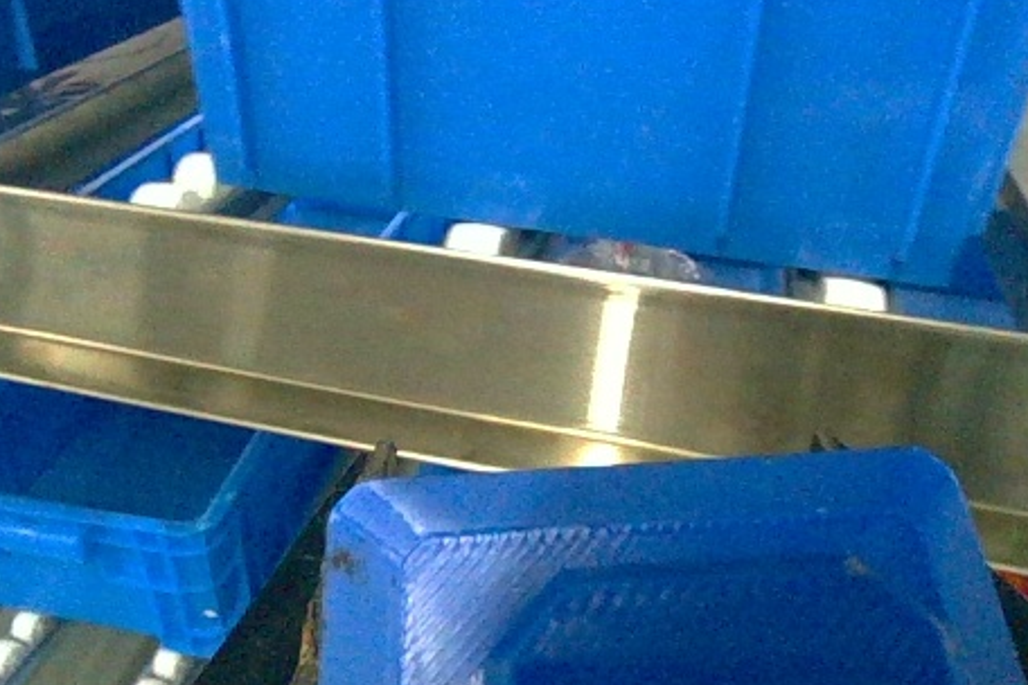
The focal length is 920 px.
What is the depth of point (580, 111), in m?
0.337
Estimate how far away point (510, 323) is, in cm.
31.3
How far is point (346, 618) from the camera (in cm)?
6.5
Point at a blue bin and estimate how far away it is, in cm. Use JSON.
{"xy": [776, 629], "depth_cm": 6.1}
